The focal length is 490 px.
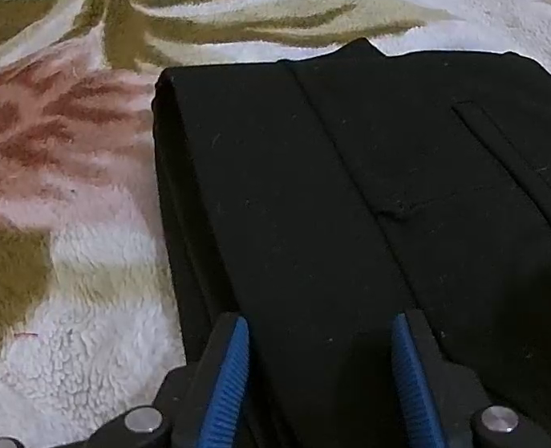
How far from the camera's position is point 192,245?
15.7cm

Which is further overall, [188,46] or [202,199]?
[188,46]

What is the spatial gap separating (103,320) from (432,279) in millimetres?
104

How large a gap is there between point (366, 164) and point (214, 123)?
0.053 meters

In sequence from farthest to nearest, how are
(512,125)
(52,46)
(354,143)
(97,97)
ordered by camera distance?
(52,46)
(97,97)
(512,125)
(354,143)

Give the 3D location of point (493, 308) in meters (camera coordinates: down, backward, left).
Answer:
(0.026, -0.134, -0.064)

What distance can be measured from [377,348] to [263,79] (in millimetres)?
108

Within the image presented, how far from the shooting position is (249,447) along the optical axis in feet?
0.391

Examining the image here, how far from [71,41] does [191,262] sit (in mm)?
210

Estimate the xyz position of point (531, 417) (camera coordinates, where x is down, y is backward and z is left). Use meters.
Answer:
(0.054, -0.113, -0.068)

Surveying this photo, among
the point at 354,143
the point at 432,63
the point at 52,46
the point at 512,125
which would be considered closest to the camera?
the point at 354,143

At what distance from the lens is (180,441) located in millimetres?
76

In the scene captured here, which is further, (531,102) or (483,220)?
(531,102)

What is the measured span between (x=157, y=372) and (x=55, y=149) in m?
0.120

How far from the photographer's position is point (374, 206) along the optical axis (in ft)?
0.506

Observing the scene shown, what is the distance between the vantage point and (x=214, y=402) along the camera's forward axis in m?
0.089

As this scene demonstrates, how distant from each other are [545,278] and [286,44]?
21.2 centimetres

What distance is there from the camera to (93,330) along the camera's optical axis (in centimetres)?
14.8

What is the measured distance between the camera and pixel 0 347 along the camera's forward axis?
14.1 cm

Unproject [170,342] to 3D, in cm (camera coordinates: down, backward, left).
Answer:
(3.7, -14.9, 3.3)

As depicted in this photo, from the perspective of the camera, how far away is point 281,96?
0.177 m

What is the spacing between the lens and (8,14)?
0.313m

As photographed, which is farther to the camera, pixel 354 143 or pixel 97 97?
pixel 97 97
